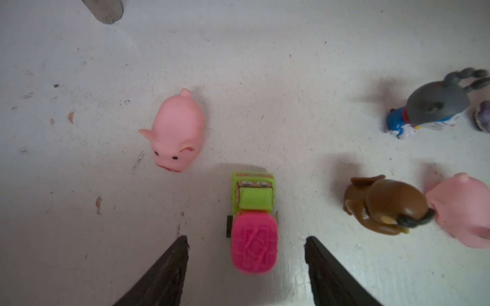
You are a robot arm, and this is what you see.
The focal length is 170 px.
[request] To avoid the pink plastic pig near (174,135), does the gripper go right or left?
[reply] Right
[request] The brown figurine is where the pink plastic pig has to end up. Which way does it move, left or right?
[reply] Right
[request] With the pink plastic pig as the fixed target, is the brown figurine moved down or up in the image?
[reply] Up
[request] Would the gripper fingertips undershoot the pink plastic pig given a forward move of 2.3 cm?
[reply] Yes
